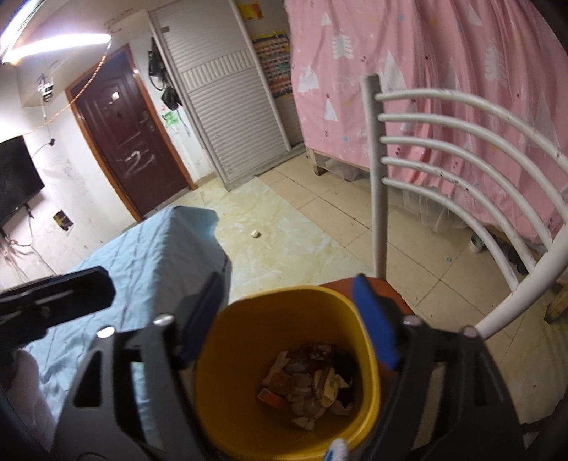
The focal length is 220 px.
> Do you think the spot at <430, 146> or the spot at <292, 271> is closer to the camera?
The spot at <430, 146>
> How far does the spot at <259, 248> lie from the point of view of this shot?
Roughly 133.3 centimeters
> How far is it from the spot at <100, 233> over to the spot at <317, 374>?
Roughly 252.2 centimeters
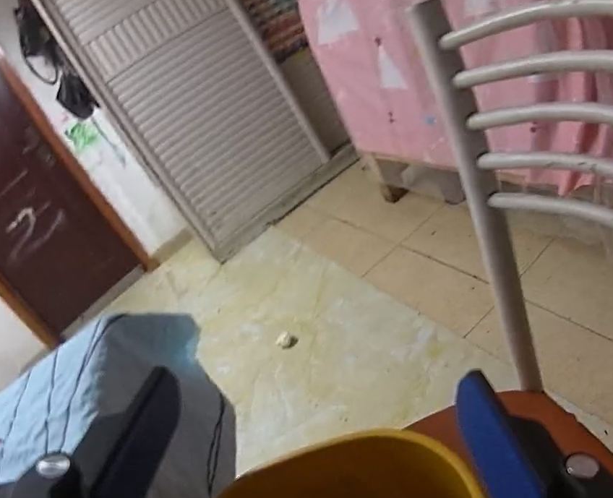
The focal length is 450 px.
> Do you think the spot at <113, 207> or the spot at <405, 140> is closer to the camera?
The spot at <405, 140>
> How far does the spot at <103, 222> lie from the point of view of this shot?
Roughly 245.0 centimeters
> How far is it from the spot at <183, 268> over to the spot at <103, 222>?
Roughly 60.2 centimeters
